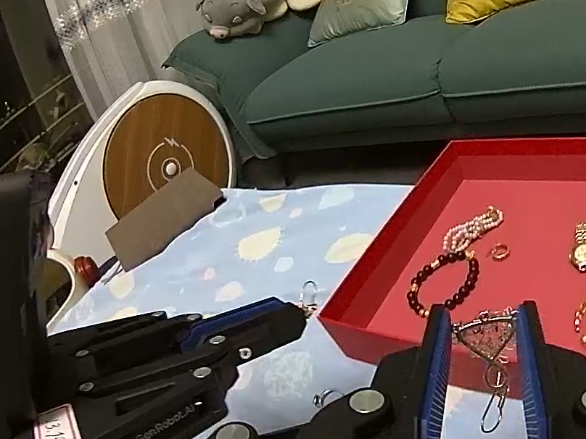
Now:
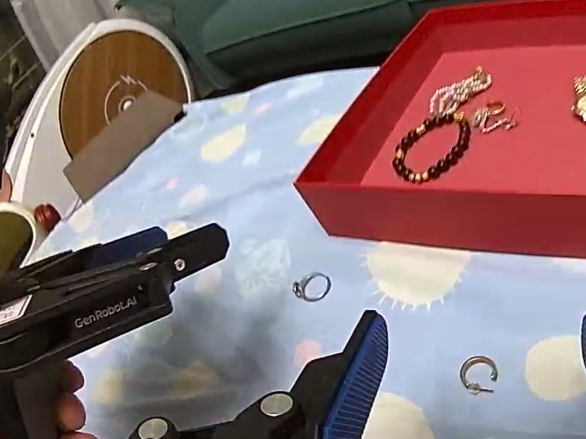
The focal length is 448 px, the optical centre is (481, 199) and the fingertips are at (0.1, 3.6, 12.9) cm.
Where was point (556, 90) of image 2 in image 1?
[559, 232]
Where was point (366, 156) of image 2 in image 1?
[384, 285]
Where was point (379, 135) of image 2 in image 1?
[398, 265]
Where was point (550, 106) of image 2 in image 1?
[551, 250]
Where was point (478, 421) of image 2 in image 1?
out of view
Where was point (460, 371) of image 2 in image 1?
out of view
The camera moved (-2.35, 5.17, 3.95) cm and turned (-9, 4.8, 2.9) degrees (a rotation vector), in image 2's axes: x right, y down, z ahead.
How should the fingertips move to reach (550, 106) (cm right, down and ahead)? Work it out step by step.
Match in image 1: (551, 250)
Lens distortion: small
Corrected for the turn = (551, 250) rotated by (9, -4.8, -2.9) degrees = (513, 177)
Shift in y = 177 - 106 = 71 px
Pixels from centre = 177 - 199 = -22 px
Depth = (focal length * move down - pixels from centre * move ahead) / shift = (448 * 5.17 - (-22) * 3.95) / 71 = (2316.16 - (-86.9)) / 71 = 2403.06 / 71 = 33.8 cm
Right of the camera ≈ 5.3 cm
Down from the camera ≈ -7.2 cm
Offset = (right, down, depth) - fingertips = (5.3, -7.2, 33.8) - (0.1, 3.6, 12.9) = (5.2, -10.8, 20.9) cm
Would closing now pinch that exact spot? no
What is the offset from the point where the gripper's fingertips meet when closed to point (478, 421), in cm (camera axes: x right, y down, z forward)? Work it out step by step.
Match in image 1: out of view, so can't triangulate
Estimated depth ≈ 17.9 cm
Right of the camera ≈ -0.1 cm
Down from the camera ≈ 9.8 cm
Offset = (right, down, depth) - fingertips = (-0.1, 9.8, 17.9) - (0.1, 3.6, 12.9) = (-0.2, 6.2, 5.0) cm
Would closing now pinch that exact spot? no
